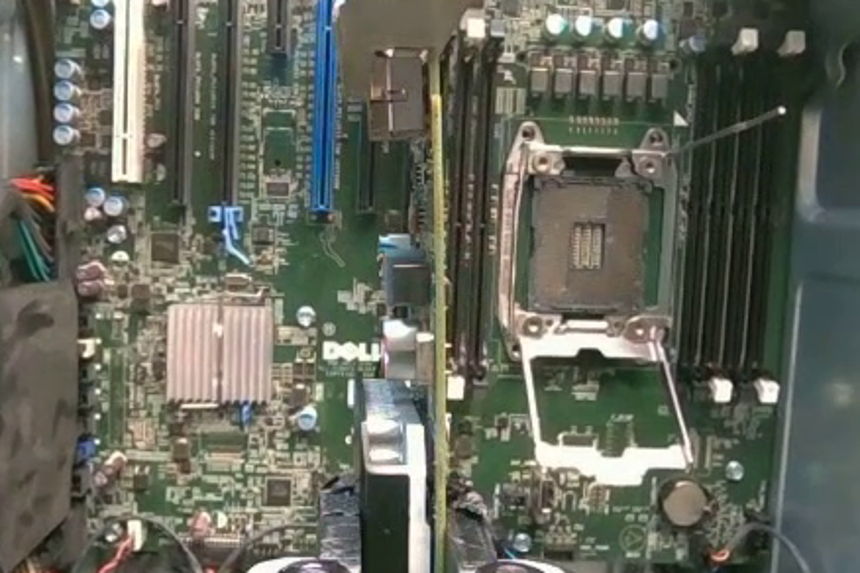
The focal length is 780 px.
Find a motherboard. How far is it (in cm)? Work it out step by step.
Position in the image: (252, 273)
Edges: (87, 202), (788, 216)
Span in pixels = sqrt((788 - 87)^2 + (216 - 202)^2) = 701 px
True span: about 30.3 cm
Depth = focal length * true span / span in pixels = 780 * 30.3 / 701 = 33.7 cm
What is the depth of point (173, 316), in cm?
33.2
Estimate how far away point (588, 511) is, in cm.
34.7
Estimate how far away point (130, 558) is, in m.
0.342
